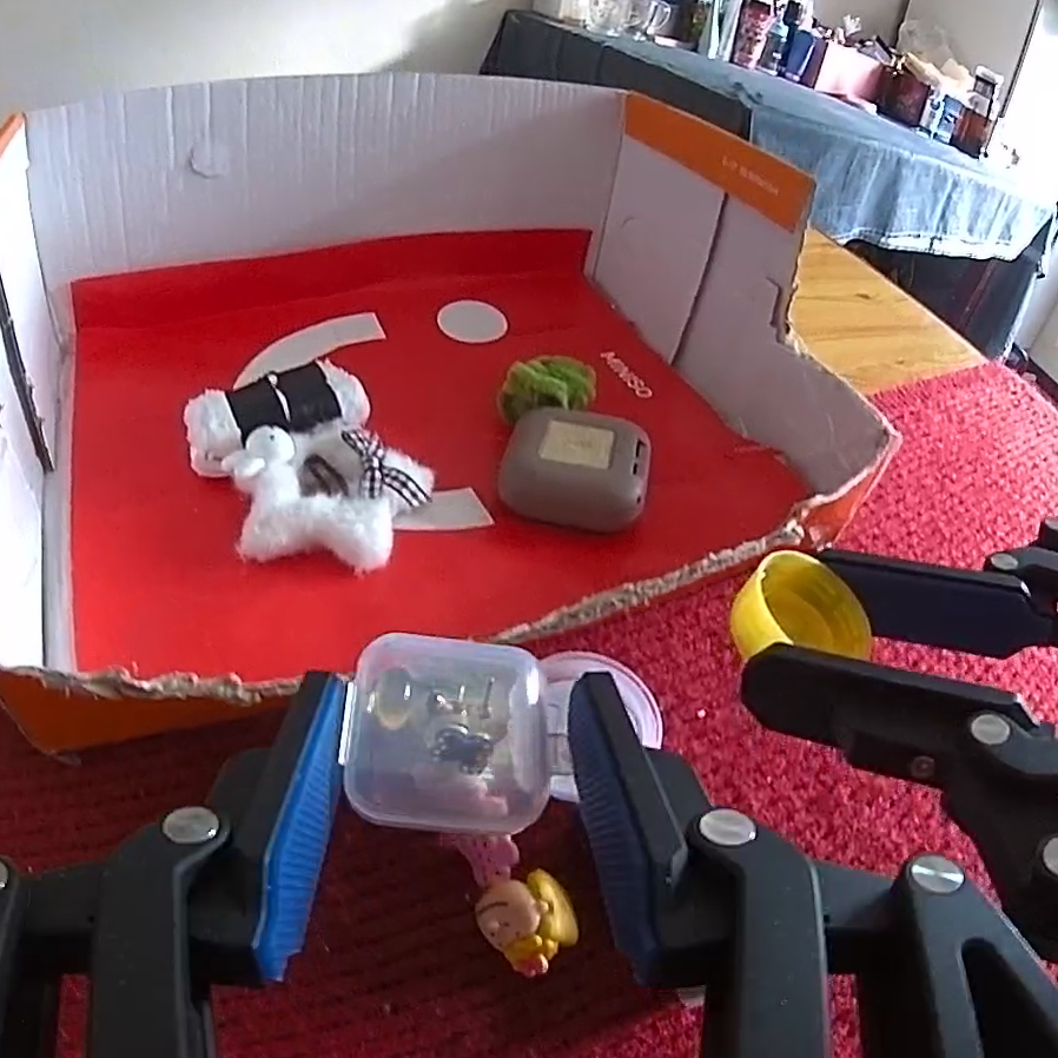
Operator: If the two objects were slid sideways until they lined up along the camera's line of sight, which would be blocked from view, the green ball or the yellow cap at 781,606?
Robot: The green ball.
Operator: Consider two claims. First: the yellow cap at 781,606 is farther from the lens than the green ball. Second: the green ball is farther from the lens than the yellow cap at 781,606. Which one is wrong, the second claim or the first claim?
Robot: The first claim.
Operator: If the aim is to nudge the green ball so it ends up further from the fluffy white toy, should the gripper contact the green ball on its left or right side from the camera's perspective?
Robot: Left.
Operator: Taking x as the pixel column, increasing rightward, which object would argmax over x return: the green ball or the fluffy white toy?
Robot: The green ball.
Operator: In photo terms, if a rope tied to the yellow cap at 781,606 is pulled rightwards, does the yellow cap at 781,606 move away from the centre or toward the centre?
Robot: Away from the centre.
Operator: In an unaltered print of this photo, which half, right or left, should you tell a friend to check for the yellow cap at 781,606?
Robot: Right.
